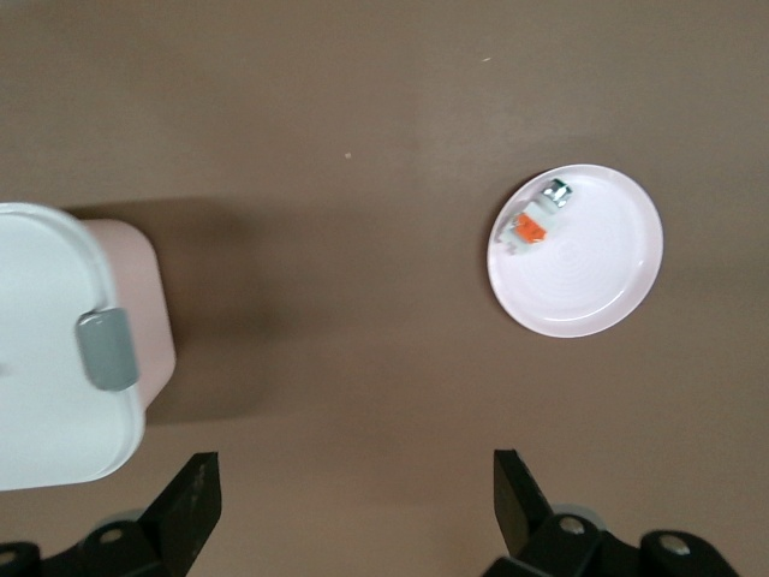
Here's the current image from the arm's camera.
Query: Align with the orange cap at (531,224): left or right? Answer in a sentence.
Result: In the photo, the orange cap at (531,224) is found to the right of the gripper.
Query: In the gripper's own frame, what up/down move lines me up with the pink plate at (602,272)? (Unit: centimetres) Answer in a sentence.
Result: For the arm to point straight at the pink plate at (602,272), its up/down shift in the gripper frame is 3.9 centimetres up.
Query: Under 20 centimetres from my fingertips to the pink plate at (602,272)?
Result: No
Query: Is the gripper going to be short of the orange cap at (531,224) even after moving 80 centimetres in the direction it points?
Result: No
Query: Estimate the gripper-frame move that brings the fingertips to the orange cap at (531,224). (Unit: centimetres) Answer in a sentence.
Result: In the end effector's own frame, reaching the orange cap at (531,224) takes a move of 16.0 centimetres right, 9.1 centimetres up and 31.8 centimetres forward.
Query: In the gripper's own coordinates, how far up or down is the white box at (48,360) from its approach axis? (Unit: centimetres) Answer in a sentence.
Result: The gripper's vertical error to the white box at (48,360), expressed in its own frame, is 2.0 centimetres down.
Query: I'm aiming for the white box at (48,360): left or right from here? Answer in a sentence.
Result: Relative to the end effector, the white box at (48,360) falls on the left.
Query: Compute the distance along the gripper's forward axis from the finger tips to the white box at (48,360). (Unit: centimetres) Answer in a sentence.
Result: In the pointing direction, the distance still to close between the jaws and the white box at (48,360) is 20.8 centimetres.
